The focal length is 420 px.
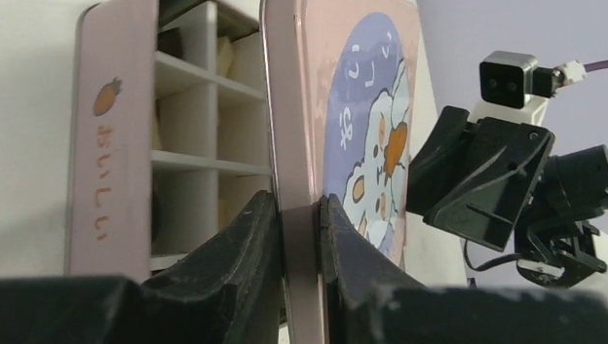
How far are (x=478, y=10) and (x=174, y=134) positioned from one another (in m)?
0.779

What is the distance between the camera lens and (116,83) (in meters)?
0.195

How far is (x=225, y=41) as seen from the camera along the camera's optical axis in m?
0.259

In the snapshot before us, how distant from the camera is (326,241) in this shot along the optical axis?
9.9 centimetres

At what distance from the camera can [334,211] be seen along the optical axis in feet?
0.395

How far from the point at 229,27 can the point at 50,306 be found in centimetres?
24.3

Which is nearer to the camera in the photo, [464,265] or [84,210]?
[84,210]

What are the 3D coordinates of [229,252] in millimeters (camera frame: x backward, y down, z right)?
(-92, 17, -16)

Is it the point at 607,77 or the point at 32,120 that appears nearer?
the point at 32,120

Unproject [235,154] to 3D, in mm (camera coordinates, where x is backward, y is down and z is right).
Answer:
(-257, -11, -41)

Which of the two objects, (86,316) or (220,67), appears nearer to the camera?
(86,316)

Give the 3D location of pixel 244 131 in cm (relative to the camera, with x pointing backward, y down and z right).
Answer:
(-25.7, -2.5, -3.6)

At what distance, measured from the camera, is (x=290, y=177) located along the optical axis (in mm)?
142

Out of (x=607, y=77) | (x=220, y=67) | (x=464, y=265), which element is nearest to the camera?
(x=220, y=67)

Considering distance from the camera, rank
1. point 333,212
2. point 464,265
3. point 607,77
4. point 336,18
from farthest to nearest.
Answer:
point 464,265
point 607,77
point 336,18
point 333,212

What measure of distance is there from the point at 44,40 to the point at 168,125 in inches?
2.74

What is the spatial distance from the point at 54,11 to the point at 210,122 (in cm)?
9.4

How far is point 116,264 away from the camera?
7.19 inches

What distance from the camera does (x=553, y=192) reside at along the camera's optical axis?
0.375 meters

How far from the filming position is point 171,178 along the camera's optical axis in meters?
0.212

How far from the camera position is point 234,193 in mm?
249

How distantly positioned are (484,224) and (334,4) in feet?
0.763

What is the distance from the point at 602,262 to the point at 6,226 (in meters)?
0.488
